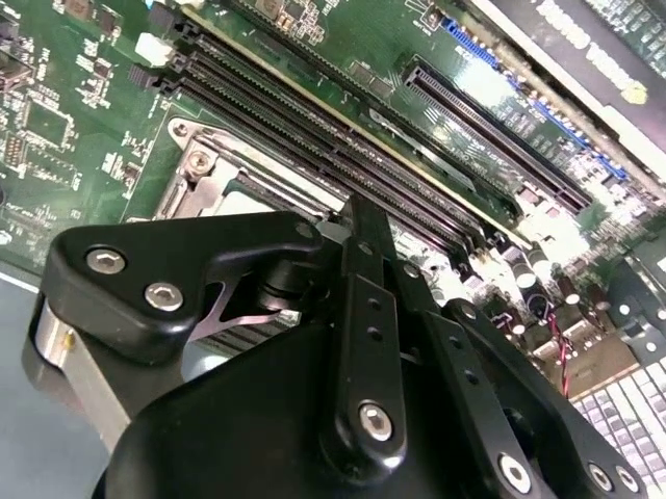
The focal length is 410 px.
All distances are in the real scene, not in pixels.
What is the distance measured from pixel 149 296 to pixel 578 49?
0.287 ft

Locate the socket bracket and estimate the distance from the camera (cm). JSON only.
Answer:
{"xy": [199, 160], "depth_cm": 16.1}

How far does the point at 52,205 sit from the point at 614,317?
0.27 meters

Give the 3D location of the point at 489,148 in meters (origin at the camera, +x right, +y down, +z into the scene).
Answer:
(0.057, -0.036, 0.149)

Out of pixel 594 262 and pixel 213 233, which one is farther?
pixel 594 262

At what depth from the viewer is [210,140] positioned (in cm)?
15.9

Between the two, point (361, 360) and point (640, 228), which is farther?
point (640, 228)

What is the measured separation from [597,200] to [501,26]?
0.418ft

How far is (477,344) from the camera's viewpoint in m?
0.11

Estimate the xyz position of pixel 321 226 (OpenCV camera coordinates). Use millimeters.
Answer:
(-3, -7, 130)

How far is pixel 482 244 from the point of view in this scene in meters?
0.17

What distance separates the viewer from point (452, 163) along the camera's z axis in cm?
15.7

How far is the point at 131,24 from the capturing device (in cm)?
13.8

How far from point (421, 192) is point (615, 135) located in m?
0.09

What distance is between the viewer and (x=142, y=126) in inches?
6.29

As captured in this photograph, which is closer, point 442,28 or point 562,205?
point 442,28

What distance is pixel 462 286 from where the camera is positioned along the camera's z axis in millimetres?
201

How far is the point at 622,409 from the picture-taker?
0.28 metres
